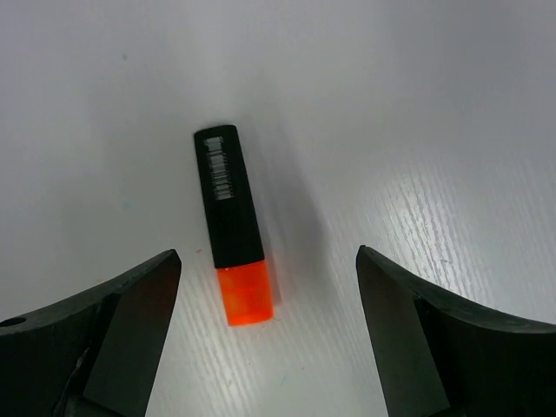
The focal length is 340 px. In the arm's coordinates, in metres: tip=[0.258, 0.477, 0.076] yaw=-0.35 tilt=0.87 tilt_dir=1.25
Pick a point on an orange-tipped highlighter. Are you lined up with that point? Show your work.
Orange-tipped highlighter: at (238, 254)
Spot straight below the gripper: (274, 244)
Gap right in the picture ~ -0.018 m
Gap up in the picture ~ -0.003 m
Picture right, in the arm's axes = (cos(yaw), sin(yaw)) = (cos(-0.35), sin(-0.35)) = (0.939, -0.343)
Picture up, in the arm's axes = (-sin(yaw), cos(yaw)) = (0.343, 0.939)
Move = gap right * picture right + gap up * picture up = -0.018 * (0.939, -0.343) + (-0.003) * (0.343, 0.939) = (-0.018, 0.003) m
New position = tip + move = (0.258, 0.477) + (-0.018, 0.003) = (0.240, 0.480) m
Distance to move = sqrt((-0.018)**2 + 0.003**2) = 0.018 m
Lined up (within 0.02 m)? 0.018 < 0.02, so yes
